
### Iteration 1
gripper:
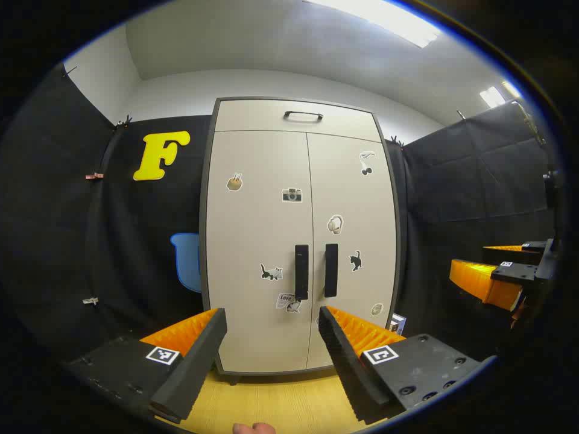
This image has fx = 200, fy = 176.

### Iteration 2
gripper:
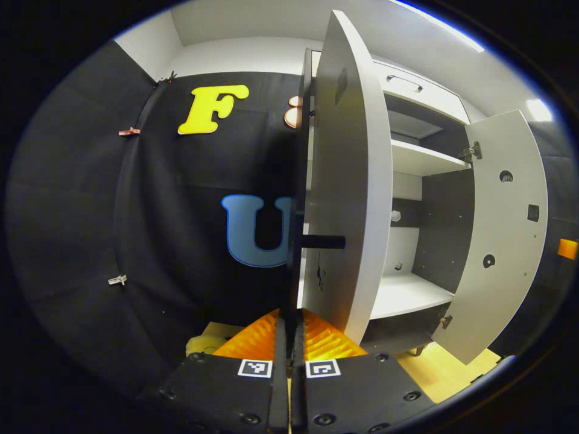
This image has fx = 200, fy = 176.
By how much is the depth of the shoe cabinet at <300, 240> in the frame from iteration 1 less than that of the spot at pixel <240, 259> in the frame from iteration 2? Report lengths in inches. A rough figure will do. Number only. 11
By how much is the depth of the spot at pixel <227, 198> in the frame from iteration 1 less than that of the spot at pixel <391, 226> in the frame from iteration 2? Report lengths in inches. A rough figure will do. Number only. 9
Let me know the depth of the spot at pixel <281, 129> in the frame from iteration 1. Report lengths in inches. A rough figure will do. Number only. 19
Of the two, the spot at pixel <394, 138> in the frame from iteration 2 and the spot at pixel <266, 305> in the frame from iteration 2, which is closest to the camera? spot at pixel <394, 138> in the frame from iteration 2
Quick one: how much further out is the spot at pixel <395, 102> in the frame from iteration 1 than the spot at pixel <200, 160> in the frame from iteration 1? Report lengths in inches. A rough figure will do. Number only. 36
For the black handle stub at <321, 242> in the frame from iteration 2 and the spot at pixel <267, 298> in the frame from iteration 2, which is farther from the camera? spot at pixel <267, 298> in the frame from iteration 2
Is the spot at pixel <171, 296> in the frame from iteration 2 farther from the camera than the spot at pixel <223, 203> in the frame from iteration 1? yes
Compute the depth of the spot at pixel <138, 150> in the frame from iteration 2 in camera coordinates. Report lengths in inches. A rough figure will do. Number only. 23
